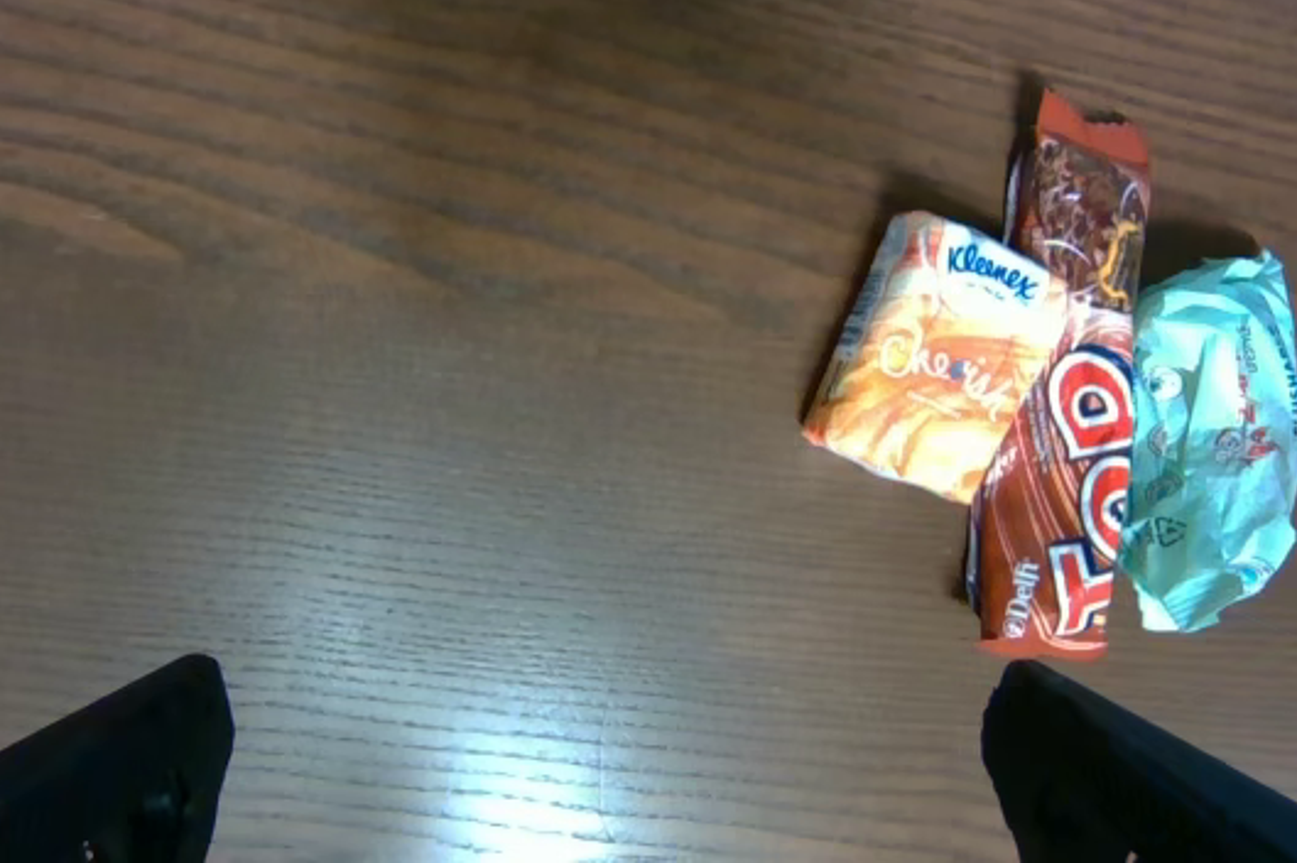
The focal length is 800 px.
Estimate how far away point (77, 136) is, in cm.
21.7
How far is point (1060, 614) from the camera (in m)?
0.24
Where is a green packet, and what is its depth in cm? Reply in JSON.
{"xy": [1217, 386], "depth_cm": 23.8}
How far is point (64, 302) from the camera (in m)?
0.22
